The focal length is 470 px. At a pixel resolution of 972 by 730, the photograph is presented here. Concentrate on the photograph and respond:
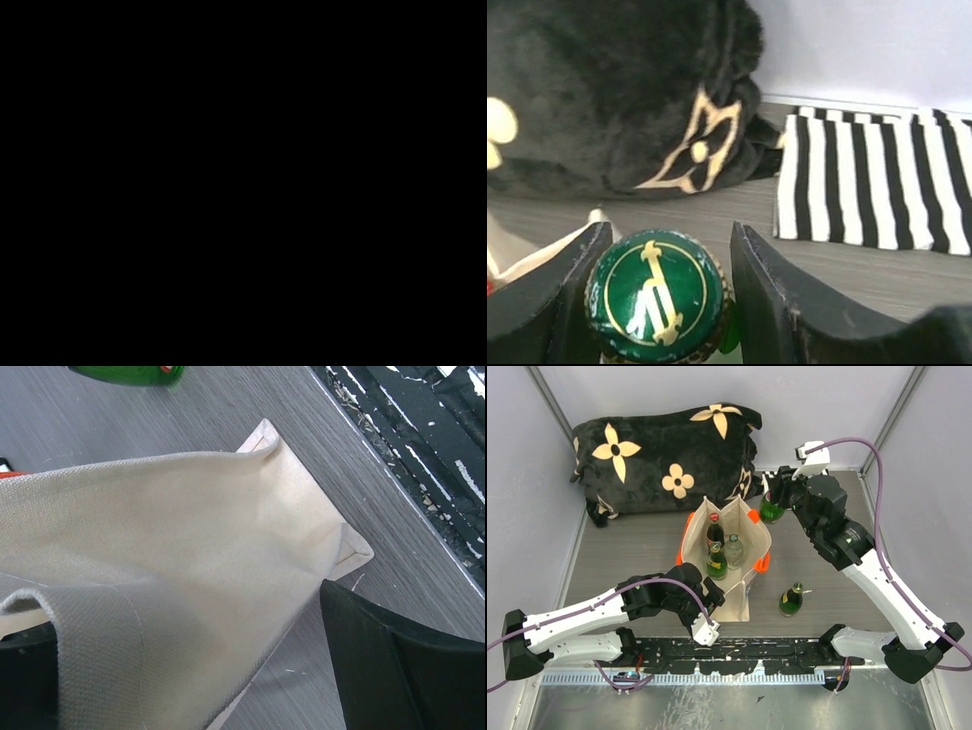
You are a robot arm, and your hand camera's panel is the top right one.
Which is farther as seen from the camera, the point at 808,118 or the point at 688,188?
the point at 808,118

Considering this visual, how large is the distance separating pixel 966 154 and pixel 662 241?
23.65 inches

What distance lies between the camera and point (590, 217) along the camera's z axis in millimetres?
604

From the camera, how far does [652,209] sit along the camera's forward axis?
1.987 ft

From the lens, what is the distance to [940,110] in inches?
26.44

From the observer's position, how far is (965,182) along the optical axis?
600 mm

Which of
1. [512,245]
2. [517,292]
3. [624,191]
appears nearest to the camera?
[517,292]

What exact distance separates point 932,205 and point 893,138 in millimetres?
106

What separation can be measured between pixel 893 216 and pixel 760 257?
497 millimetres

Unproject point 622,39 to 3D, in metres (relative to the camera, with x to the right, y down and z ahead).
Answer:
(-0.098, -0.131, 0.419)

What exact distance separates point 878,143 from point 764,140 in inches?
5.93

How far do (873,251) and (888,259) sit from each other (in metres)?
0.02

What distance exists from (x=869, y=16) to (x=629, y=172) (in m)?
0.34

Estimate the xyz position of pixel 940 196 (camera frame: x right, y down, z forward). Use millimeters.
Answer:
(252, 17, 593)

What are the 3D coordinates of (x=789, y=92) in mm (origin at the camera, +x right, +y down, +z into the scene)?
(87, -131, 698)

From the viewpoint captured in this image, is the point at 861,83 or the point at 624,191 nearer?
the point at 624,191

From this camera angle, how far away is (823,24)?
596mm

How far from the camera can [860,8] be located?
0.57m

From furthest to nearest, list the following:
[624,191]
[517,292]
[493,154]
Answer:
[624,191], [493,154], [517,292]

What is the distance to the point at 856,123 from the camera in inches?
26.08

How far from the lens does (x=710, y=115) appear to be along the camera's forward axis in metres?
0.52

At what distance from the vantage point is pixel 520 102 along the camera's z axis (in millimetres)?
433
